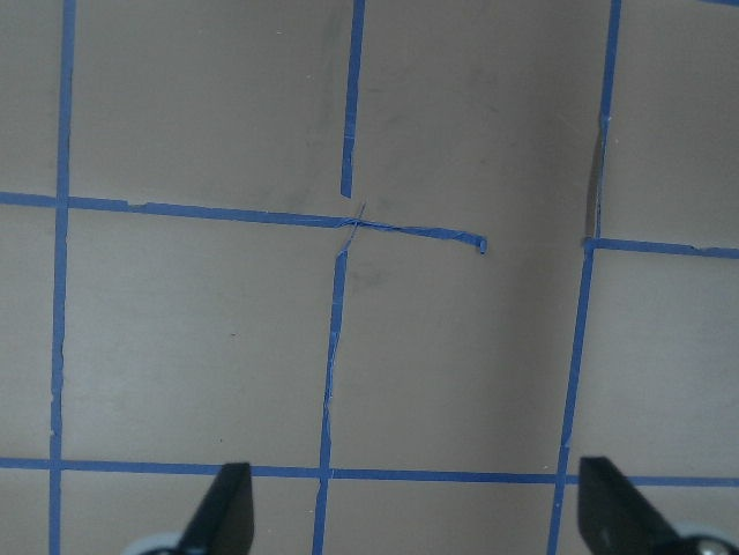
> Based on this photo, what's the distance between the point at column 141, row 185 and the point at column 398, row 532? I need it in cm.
40.7 centimeters
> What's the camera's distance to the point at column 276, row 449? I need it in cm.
50.7 centimeters
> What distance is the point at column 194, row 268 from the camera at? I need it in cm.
48.1 centimeters
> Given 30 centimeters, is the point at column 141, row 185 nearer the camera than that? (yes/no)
no
